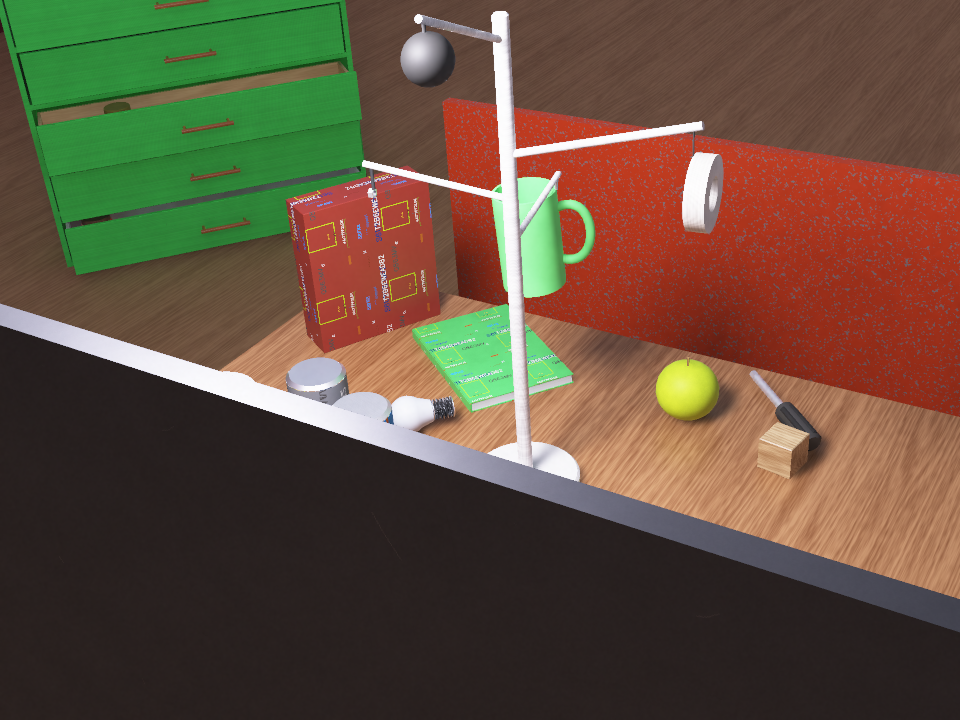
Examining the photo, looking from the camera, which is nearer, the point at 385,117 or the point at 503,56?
the point at 503,56

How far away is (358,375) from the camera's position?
1569mm

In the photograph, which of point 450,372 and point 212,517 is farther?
point 450,372

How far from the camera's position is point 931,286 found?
1.650 meters

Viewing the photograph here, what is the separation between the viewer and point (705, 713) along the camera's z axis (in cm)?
62.3

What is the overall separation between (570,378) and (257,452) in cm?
83.9

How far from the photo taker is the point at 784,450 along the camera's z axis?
1.318m

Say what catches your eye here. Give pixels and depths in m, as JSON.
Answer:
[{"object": "screwdriver", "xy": [788, 412], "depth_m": 1.399}, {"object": "ball", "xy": [428, 59], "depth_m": 0.944}]

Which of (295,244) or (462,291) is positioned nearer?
(295,244)

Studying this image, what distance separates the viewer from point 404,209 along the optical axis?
1.585 m

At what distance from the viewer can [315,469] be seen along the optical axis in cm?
69.5

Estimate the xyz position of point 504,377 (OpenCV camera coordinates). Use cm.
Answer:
(3.0, 2.1, 151.9)

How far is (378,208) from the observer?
61.62 inches

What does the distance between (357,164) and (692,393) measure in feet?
7.033

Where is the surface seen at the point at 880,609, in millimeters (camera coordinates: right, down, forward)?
(172, 107, 532)

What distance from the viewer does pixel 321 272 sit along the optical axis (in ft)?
5.132

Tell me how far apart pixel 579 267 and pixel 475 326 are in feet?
1.212

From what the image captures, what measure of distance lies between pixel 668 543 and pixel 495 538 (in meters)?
0.102
